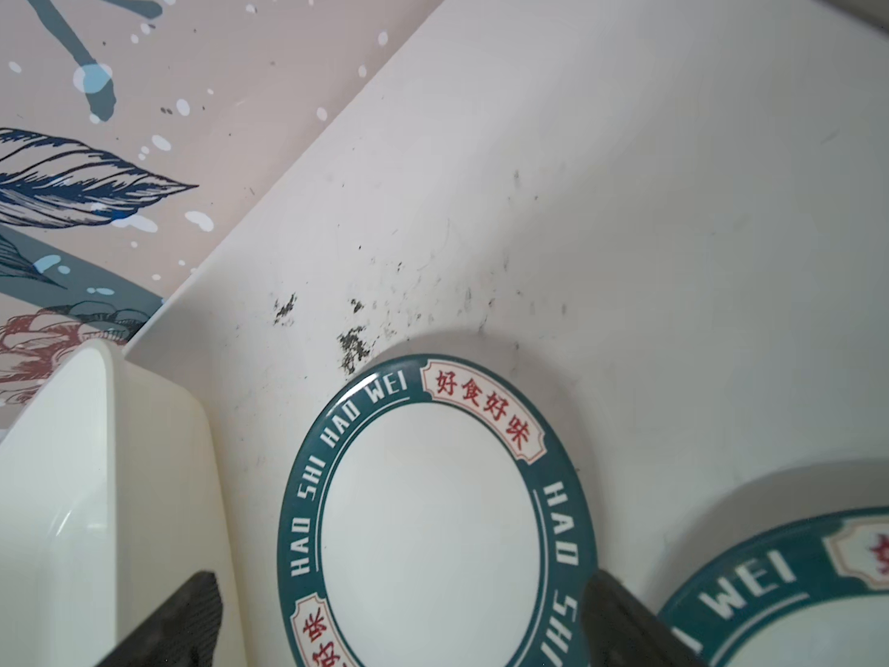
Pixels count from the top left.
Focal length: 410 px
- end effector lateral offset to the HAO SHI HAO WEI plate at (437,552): 0.021 m to the right
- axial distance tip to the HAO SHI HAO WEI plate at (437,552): 0.084 m
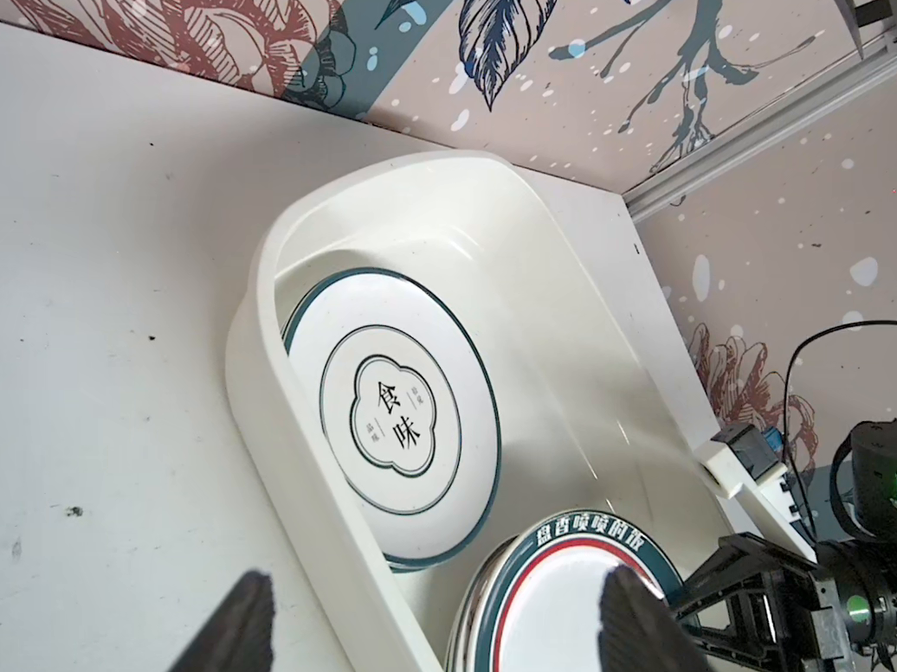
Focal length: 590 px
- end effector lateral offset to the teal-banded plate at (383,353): 0.031 m to the left
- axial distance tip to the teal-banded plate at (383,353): 0.271 m
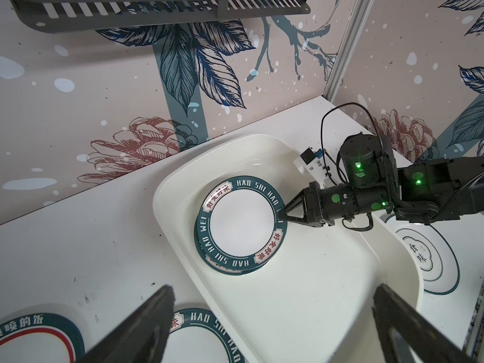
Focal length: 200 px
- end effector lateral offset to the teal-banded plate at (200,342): 0.113 m to the left
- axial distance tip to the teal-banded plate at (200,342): 0.121 m
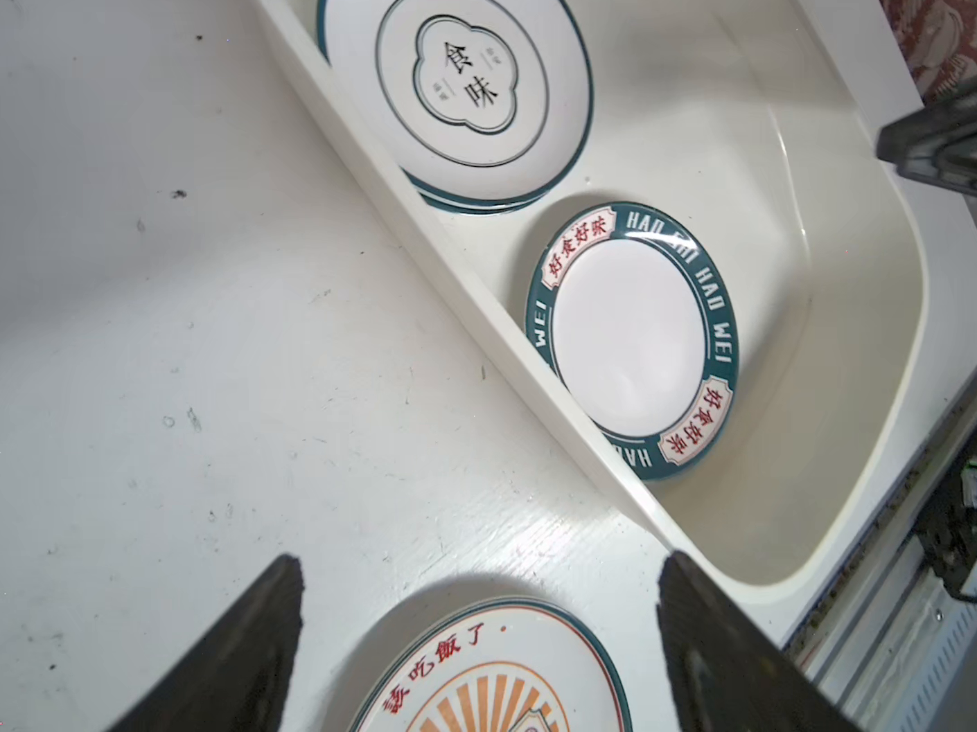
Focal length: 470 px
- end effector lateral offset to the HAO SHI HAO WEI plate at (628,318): 0.113 m to the right
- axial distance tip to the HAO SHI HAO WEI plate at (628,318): 0.240 m
